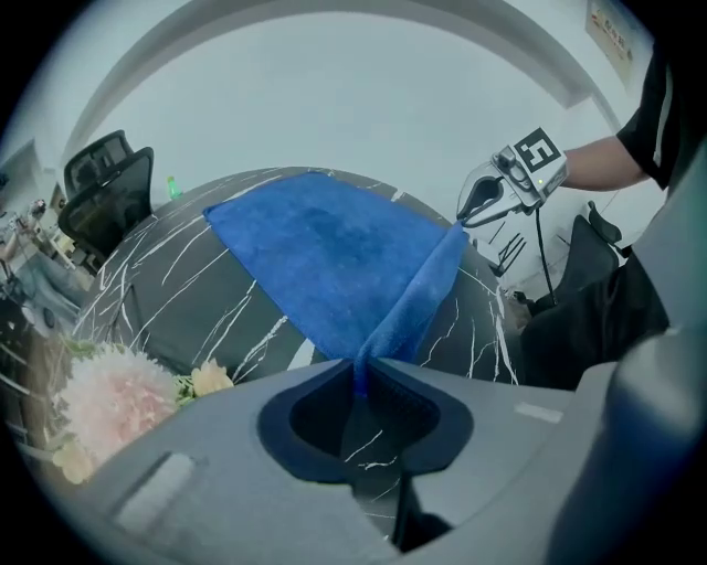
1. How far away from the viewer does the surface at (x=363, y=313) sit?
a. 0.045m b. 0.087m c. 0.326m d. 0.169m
d
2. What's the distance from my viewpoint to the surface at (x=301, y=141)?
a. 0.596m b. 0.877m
a
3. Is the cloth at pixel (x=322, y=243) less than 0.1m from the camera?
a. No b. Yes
a
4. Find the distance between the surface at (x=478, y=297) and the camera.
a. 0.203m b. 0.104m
a
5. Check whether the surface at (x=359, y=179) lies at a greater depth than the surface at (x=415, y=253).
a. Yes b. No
a
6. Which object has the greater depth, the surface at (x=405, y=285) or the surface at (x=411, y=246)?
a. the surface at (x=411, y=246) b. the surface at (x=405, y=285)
a
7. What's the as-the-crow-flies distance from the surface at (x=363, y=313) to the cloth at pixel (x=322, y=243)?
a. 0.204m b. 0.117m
b
